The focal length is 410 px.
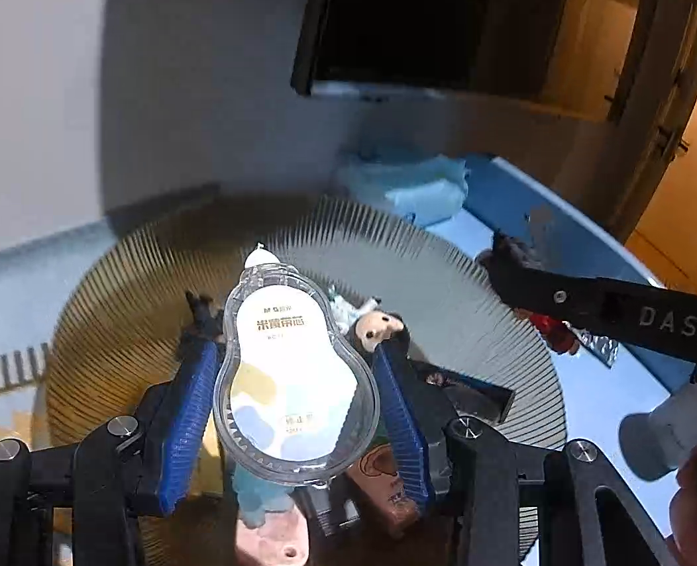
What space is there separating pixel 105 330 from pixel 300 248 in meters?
0.145

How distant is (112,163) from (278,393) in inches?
9.22

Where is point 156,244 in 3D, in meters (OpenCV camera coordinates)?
(-0.111, -0.021, 0.218)

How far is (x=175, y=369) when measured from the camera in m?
0.222

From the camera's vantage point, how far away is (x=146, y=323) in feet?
0.704

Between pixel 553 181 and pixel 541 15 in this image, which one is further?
pixel 553 181

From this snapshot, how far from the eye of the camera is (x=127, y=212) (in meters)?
0.284

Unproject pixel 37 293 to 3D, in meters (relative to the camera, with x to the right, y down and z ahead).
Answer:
(-0.220, 0.013, 0.229)

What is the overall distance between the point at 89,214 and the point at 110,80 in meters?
0.107

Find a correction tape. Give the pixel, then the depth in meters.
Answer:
(293, 384), 0.114 meters

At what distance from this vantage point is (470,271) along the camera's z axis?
275mm

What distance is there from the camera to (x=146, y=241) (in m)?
0.211

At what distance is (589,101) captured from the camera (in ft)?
1.722

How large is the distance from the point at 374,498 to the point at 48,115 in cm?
29.6

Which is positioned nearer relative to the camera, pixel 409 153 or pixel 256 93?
pixel 256 93

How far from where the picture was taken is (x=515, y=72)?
32.1 centimetres

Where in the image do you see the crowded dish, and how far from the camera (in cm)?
[462, 279], 27.9 cm

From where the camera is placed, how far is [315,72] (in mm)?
193

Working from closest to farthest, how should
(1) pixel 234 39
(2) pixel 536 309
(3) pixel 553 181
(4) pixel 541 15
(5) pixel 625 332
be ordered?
(5) pixel 625 332
(2) pixel 536 309
(1) pixel 234 39
(4) pixel 541 15
(3) pixel 553 181
